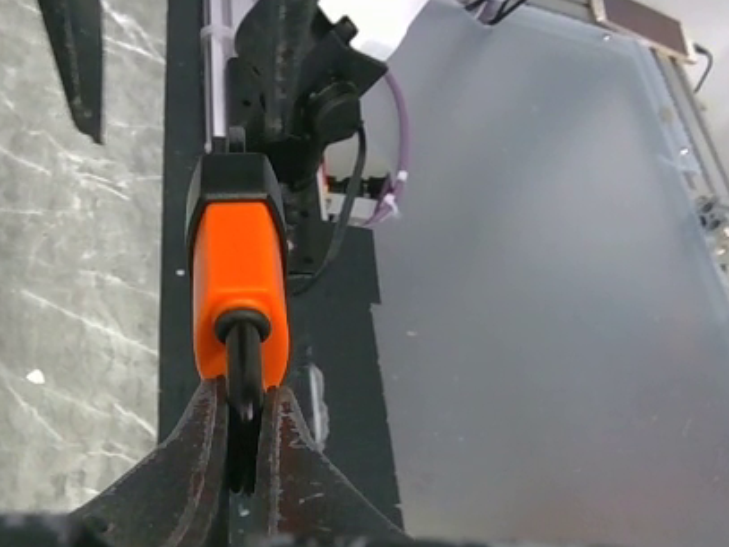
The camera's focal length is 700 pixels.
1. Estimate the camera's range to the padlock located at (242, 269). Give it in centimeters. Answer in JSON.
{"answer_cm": 13.9}
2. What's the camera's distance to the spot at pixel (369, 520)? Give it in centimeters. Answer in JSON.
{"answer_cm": 7.8}
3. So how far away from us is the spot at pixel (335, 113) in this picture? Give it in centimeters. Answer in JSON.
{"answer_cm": 44.5}
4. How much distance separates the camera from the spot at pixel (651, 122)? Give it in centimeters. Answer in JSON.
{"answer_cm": 80.9}
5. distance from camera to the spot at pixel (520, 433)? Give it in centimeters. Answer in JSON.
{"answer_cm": 51.7}
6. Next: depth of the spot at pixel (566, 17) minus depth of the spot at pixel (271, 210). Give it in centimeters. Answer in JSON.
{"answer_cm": 69.7}
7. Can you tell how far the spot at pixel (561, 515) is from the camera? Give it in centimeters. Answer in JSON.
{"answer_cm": 49.7}
